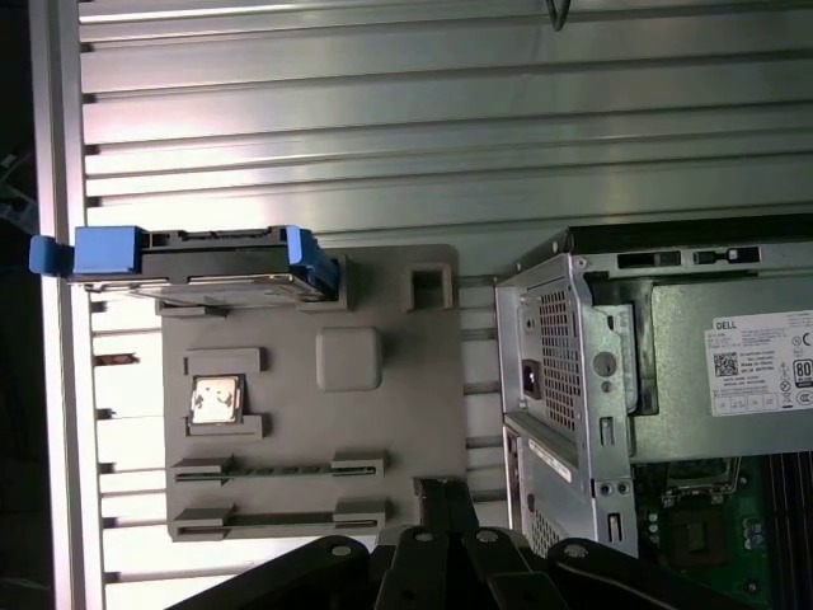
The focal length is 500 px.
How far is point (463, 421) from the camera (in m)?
0.37
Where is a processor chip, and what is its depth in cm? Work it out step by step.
Location: (216, 394)
Edge pixels: (192, 400), (241, 400)
Size in the image = 241 - 192 = 49 px
Real size: about 3.5 cm
Distance from the camera = focal length * real size / size in the image = 500 * 3.5 / 49 = 35.7 cm
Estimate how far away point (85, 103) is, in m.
0.38
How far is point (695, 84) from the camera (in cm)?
38.5
